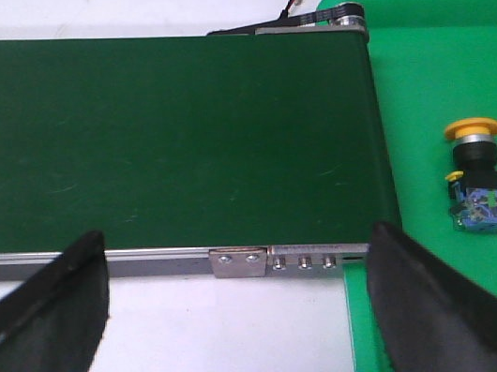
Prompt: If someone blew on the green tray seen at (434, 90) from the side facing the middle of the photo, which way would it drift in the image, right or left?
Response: Right.

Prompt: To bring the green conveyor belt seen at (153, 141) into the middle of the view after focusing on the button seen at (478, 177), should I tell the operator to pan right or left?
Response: Left.

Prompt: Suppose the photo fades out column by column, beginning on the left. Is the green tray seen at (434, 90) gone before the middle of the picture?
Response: No.

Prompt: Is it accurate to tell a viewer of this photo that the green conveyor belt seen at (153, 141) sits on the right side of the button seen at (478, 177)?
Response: No.

